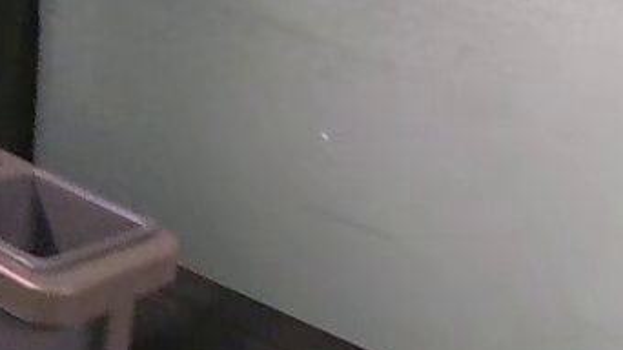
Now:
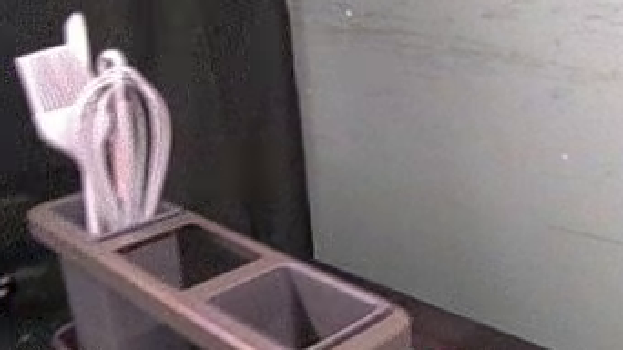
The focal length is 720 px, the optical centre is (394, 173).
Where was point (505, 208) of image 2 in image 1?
[255, 181]
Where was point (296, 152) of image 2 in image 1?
[25, 88]
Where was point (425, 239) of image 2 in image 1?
[163, 204]
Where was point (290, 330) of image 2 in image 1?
[25, 242]
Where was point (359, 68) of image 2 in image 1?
[118, 8]
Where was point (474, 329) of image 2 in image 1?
[217, 291]
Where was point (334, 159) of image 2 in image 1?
[71, 104]
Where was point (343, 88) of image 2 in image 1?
[94, 26]
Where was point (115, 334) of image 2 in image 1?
out of view
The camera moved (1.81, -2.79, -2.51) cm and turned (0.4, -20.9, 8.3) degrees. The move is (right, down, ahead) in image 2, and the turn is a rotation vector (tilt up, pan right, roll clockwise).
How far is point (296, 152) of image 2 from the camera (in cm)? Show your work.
Match in image 1: (25, 88)
Lens distortion: small
Corrected for the turn = (25, 88) rotated by (-0.4, 20.9, -8.3) degrees = (308, 132)
Disparity in y = 132 - 152 = -20 px
Pixels from centre = 132 - 173 = -41 px
Depth = (focal length * move down - pixels from centre * move ahead) / disparity = (720 * (-2.79) - (-41) * (-2.51)) / (-20) = (-2008.8 - 102.91) / (-20) = -2111.71 / (-20) = 105.6 cm
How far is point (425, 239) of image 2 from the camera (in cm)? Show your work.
Match in image 1: (163, 204)
Lens distortion: small
Corrected for the turn = (163, 204) rotated by (-0.4, 20.9, -8.3) degrees = (439, 220)
Disparity in y = 220 - 239 = -19 px
Pixels from centre = 220 - 173 = 47 px
Depth = (focal length * move down - pixels from centre * move ahead) / disparity = (720 * (-2.79) - 47 * (-2.51)) / (-19) = (-2008.8 - (-117.97)) / (-19) = -1890.83 / (-19) = 99.5 cm
